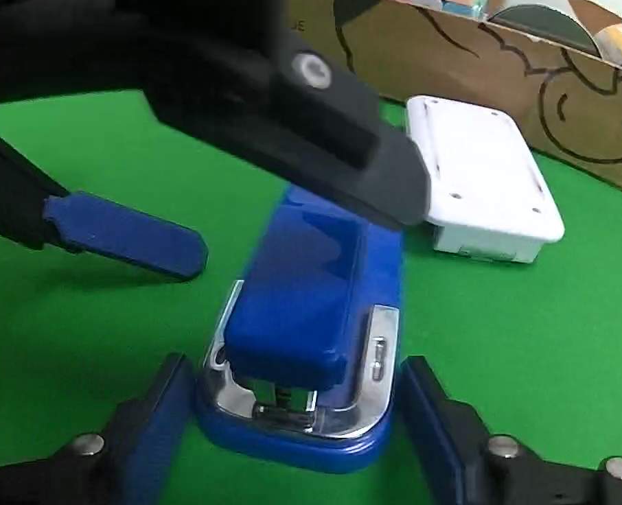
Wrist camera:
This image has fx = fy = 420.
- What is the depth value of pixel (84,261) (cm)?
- It's roughly 15.2 centimeters from the lens.
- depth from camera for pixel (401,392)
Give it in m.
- That's 0.111 meters.
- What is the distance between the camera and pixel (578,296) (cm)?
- It's about 15.3 centimeters away.
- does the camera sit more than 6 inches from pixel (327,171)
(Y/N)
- N
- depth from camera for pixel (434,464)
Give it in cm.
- Estimated at 8.1 centimeters.
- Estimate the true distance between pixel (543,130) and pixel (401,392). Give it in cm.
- About 18.1 centimeters, straight-line.
